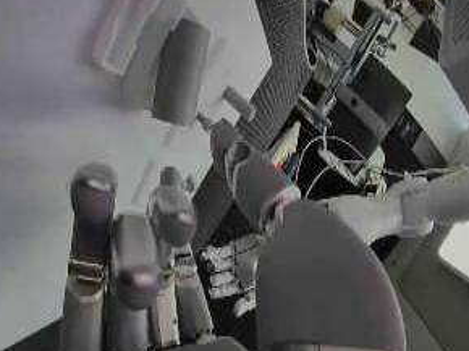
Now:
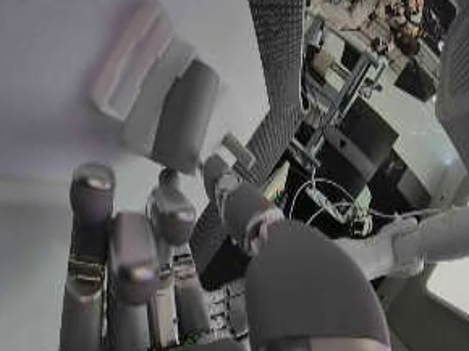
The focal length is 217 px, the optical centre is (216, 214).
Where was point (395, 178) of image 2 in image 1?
[410, 141]
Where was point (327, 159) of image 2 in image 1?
[339, 118]
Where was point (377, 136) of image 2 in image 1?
[390, 95]
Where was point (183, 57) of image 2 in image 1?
[175, 12]
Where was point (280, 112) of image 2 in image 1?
[284, 67]
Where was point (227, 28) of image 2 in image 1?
out of view
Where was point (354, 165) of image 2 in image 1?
[367, 125]
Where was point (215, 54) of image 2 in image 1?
[208, 10]
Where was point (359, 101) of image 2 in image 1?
[371, 59]
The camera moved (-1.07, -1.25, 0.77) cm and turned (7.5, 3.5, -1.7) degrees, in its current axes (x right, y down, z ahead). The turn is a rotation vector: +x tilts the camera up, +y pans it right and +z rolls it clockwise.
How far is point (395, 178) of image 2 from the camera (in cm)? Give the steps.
Same point in image 1: (410, 141)
Lens distortion: too large to triangulate
Depth by eye ≈ 236.0 cm
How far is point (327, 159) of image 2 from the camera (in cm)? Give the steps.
Same point in image 1: (339, 118)
Lens distortion: too large to triangulate
Depth by eye ≈ 114.4 cm
